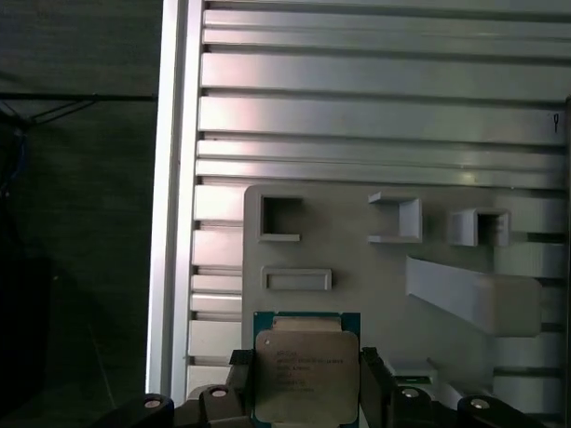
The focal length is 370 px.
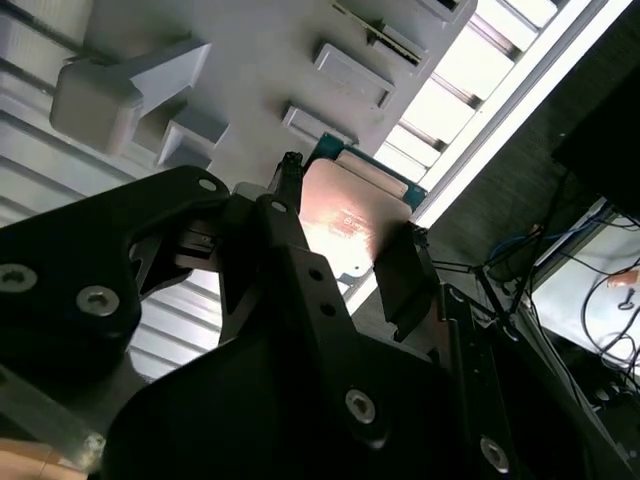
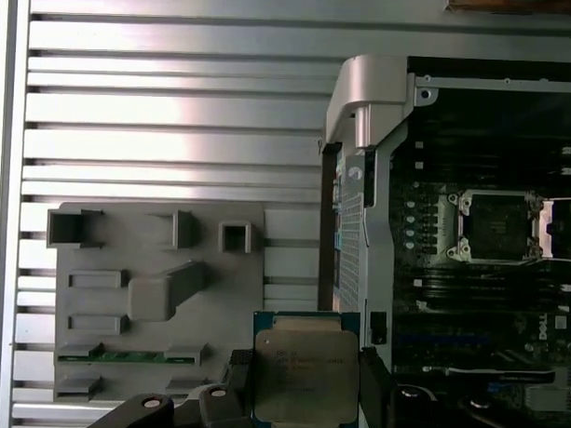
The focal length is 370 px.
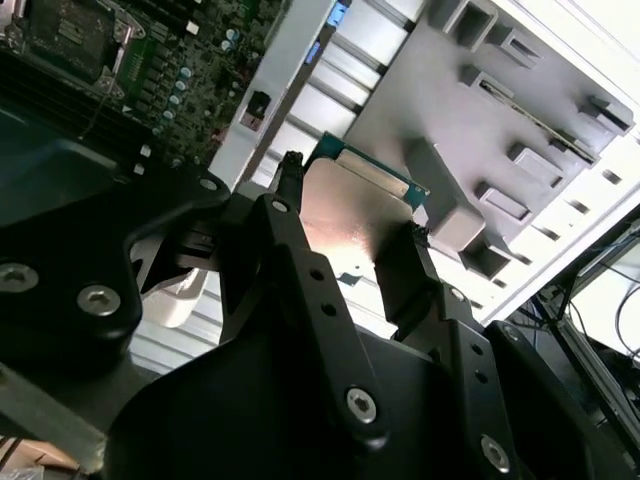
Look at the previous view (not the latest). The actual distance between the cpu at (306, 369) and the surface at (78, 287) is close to 32.4 centimetres.
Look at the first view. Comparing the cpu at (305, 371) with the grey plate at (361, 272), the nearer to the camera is the cpu.
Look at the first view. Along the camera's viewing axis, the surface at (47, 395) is 113.3 centimetres out.
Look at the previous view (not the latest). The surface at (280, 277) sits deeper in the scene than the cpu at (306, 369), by 24.3 centimetres.
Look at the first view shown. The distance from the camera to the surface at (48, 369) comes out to 113.7 centimetres.
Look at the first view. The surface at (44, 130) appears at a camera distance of 118.7 centimetres.
